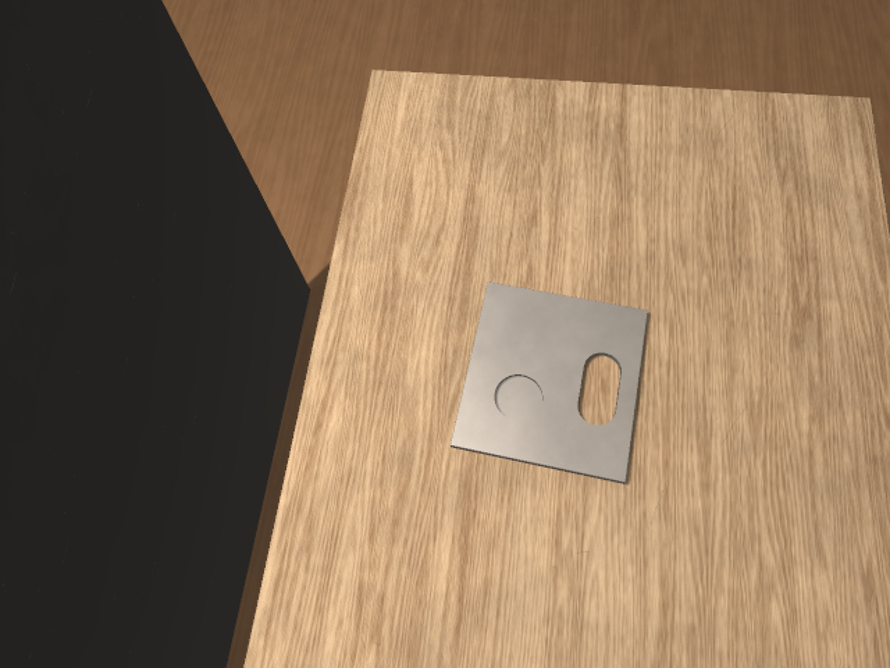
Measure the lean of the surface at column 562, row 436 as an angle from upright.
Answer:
about 90°
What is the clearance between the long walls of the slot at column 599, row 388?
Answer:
about 3.9 cm
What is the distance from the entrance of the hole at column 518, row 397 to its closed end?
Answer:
about 0.5 cm
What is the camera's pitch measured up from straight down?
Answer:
about 23°
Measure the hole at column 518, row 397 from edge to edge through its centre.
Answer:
about 4.9 cm
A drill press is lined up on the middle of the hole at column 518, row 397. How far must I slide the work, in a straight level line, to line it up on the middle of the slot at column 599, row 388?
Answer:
about 8.3 cm
